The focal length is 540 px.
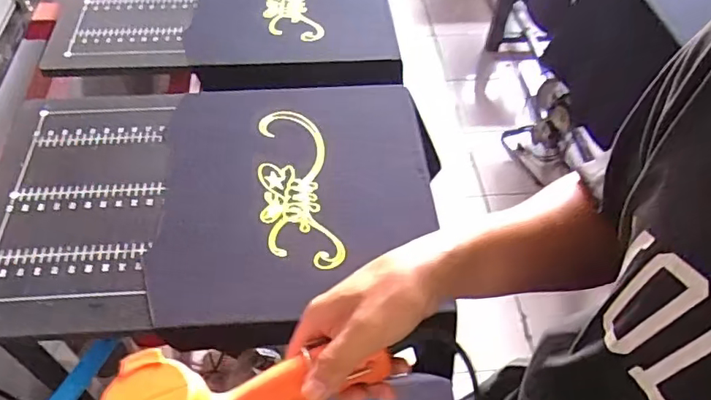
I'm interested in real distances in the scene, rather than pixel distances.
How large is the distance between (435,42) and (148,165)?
213.3 centimetres

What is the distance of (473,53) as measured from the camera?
2763 mm

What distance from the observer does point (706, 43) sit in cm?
29.2

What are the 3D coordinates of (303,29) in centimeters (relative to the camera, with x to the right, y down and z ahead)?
(-9.6, -31.1, 99.8)

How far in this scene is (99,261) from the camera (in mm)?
663

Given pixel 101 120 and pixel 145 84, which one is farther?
pixel 145 84

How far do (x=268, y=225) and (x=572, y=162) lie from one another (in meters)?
1.577

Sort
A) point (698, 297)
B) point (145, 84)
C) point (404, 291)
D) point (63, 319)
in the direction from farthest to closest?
point (145, 84), point (63, 319), point (404, 291), point (698, 297)

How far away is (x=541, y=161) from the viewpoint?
80.39 inches

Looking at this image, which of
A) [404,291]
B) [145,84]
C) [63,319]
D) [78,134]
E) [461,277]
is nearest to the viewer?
[404,291]

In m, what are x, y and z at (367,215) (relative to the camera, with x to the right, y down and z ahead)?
(0.015, 0.021, 0.732)

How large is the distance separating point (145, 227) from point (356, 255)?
0.918 feet

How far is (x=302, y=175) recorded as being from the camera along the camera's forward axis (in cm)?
76.4

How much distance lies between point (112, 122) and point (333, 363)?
63.9cm

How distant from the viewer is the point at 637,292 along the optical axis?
0.294 meters

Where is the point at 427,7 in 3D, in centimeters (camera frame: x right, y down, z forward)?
(36.1, -97.4, 279.6)

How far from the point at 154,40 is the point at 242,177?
371 millimetres

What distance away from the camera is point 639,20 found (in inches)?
59.81

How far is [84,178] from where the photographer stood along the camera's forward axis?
74.2 cm

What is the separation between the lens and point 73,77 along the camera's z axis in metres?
0.899

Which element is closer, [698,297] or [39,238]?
[698,297]

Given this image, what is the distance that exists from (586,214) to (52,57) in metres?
0.875

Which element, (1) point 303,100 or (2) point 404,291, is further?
(1) point 303,100
